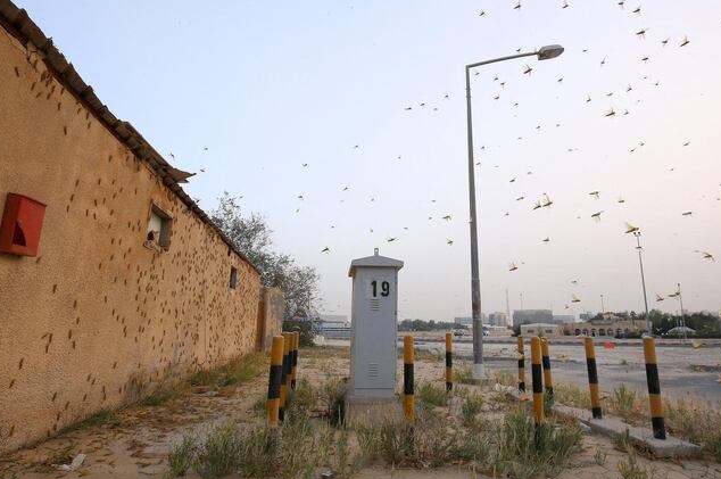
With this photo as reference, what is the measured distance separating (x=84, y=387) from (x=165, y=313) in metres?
2.42

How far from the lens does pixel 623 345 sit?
3225cm

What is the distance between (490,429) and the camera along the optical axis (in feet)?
16.9

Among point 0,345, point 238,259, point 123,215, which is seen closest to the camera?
point 0,345

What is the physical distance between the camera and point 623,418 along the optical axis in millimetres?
5825

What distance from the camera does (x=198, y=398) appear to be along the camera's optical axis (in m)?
7.55

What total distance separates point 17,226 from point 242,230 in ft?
76.4

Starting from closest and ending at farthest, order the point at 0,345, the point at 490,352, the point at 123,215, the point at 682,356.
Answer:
the point at 0,345 < the point at 123,215 < the point at 682,356 < the point at 490,352

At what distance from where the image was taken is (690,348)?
2558 centimetres

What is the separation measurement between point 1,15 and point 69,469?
3.70 m

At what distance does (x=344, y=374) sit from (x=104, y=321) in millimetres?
6526

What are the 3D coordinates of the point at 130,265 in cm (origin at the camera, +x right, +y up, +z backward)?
(-308, -34, -613)

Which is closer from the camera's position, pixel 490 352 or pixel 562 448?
pixel 562 448

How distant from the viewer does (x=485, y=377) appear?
32.0 feet

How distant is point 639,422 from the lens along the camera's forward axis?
18.2ft

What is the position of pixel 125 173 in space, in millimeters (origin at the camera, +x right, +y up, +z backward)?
(-3050, 877, -5898)

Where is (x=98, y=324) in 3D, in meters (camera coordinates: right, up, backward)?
(-3.02, -0.98, -5.34)

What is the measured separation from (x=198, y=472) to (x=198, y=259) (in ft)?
20.8

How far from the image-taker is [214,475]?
352 centimetres

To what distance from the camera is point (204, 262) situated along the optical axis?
32.3 feet

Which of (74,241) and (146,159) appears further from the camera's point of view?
(146,159)

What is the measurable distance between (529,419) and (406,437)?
1343 millimetres

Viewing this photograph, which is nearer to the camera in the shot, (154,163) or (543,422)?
(543,422)
